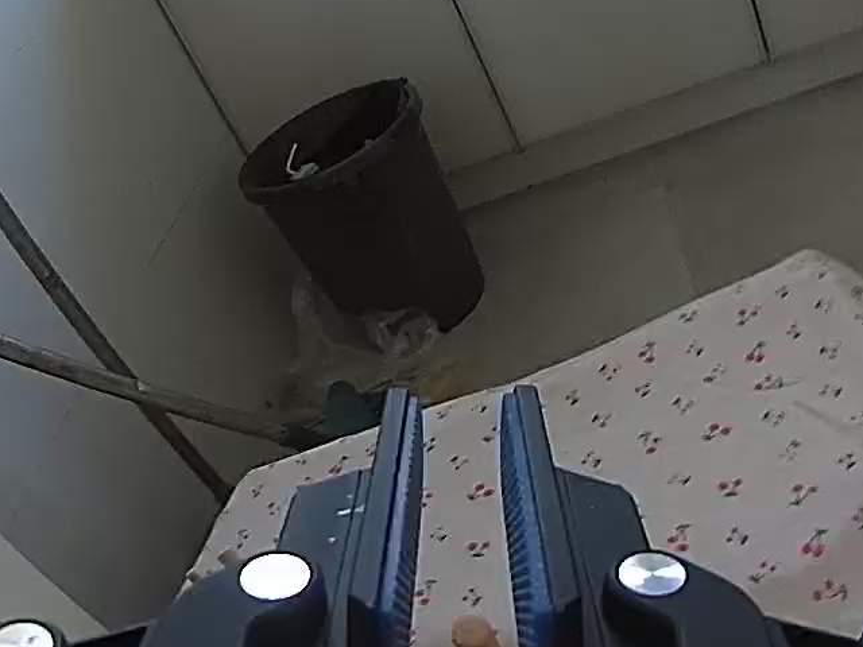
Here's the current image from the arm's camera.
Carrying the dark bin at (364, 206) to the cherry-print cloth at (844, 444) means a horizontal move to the right in the frame.
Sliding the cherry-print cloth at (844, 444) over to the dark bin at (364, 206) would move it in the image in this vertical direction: up.
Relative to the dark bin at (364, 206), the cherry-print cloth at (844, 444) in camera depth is closer.
